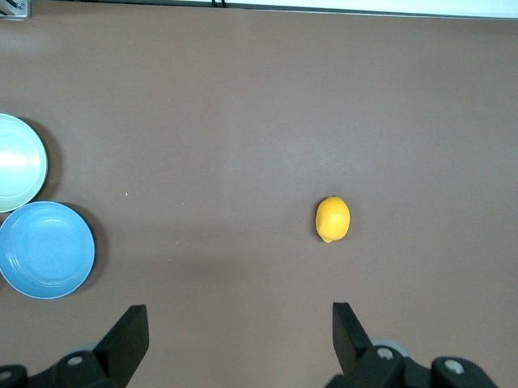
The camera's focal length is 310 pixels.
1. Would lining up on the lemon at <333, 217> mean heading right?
Yes
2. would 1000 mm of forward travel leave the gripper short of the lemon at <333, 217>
No
